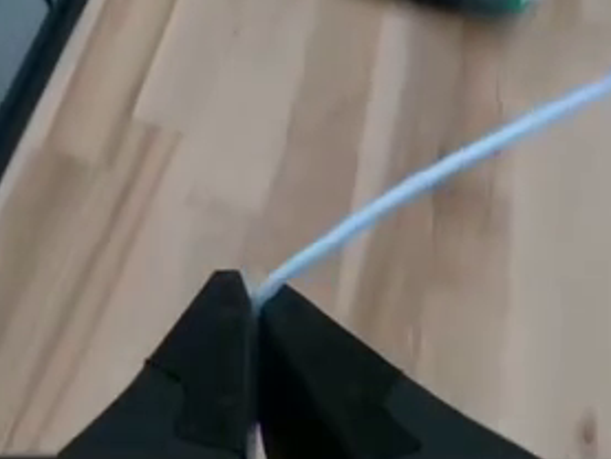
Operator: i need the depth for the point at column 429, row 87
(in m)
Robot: Around 0.451m.
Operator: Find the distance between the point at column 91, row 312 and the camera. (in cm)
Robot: Roughly 33.8cm from the viewpoint.
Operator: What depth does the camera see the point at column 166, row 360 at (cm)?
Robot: Maybe 7.5cm.
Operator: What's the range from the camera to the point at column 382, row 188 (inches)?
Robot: It's 16.1in away.
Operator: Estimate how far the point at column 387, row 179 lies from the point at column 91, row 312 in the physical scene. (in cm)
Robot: Approximately 17.9cm.
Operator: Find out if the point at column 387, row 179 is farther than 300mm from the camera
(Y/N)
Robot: Y
